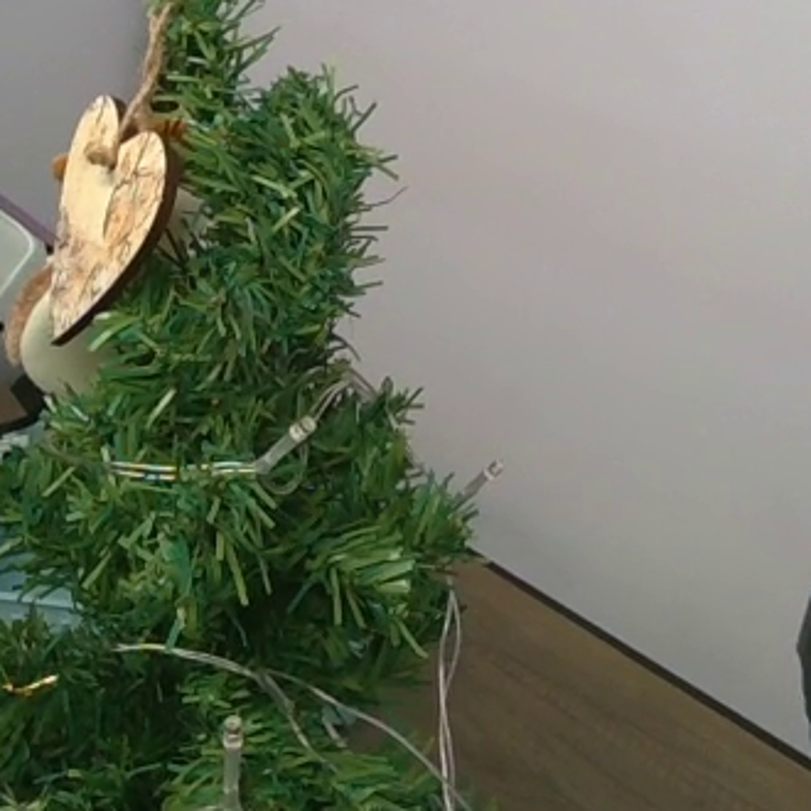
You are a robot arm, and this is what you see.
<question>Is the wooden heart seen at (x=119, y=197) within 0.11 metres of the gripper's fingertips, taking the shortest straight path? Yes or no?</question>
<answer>no</answer>
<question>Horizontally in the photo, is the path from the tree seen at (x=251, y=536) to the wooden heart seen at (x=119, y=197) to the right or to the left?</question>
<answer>left</answer>
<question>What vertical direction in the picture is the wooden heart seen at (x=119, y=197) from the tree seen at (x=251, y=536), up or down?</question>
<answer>up</answer>
